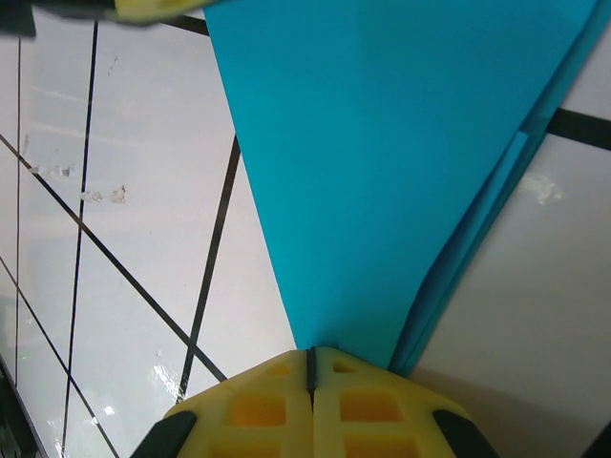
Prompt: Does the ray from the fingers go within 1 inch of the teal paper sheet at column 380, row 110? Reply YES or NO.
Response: NO

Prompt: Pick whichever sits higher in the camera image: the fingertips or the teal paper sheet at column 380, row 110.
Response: the teal paper sheet at column 380, row 110

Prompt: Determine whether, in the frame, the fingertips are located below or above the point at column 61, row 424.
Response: above

